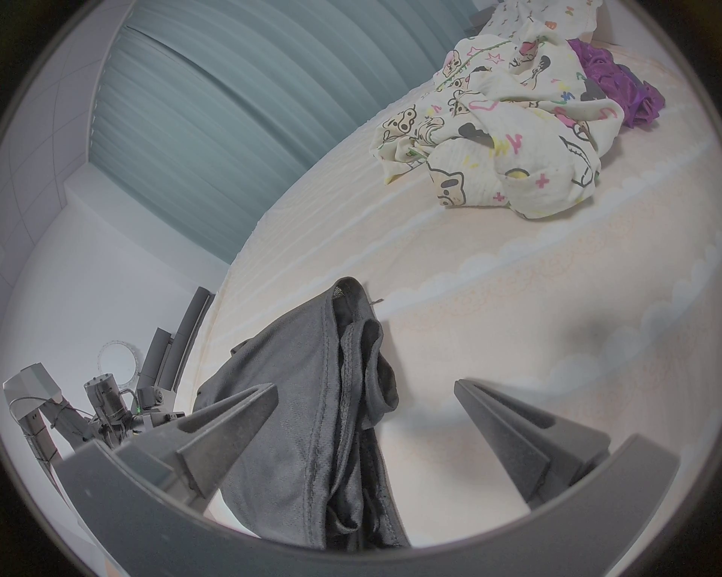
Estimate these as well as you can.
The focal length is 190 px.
What's the depth to the spot at [510, 239]?
Answer: It's roughly 10.7 centimeters from the lens.
How far away from the viewer does the spot at [267, 202] sit?
Answer: Maybe 157.6 centimeters.
Of the spot at [458, 244] and the spot at [490, 254], which sits deeper in the scene?
Answer: I think the spot at [458, 244].
In this picture, how far from the camera is the spot at [479, 435]?
Answer: Roughly 7.1 centimeters.
Which is further into the scene, the spot at [497, 180] or the spot at [282, 246]?
Answer: Farther: the spot at [282, 246]
Measure the spot at [267, 202] to the spot at [282, 246], straight line.
Answer: Roughly 147.2 centimeters.
